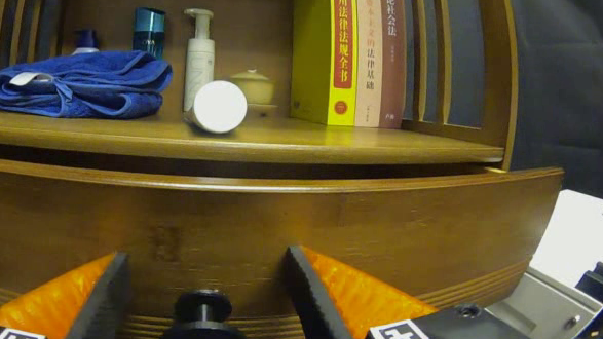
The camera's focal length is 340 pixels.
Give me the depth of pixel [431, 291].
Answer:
Estimated at 0.221m.
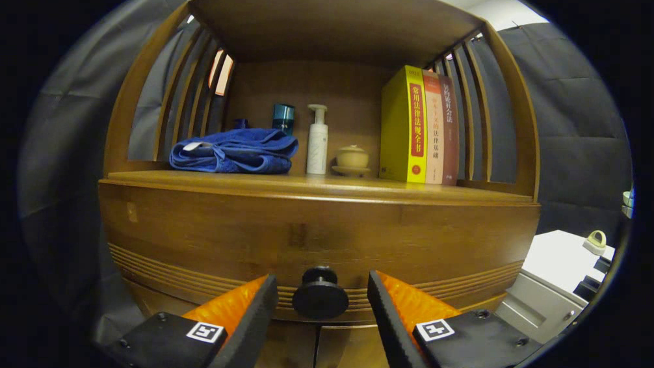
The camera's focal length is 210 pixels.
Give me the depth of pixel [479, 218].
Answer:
Estimated at 0.173m.
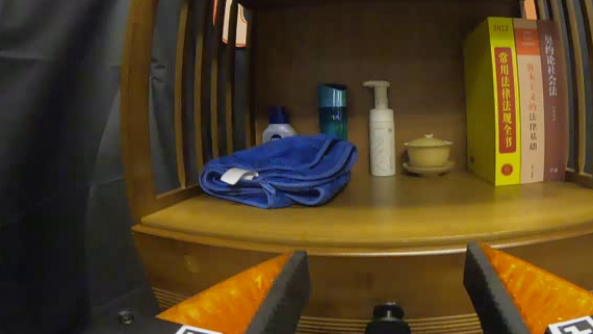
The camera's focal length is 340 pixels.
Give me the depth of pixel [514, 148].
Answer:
Estimated at 0.422m.
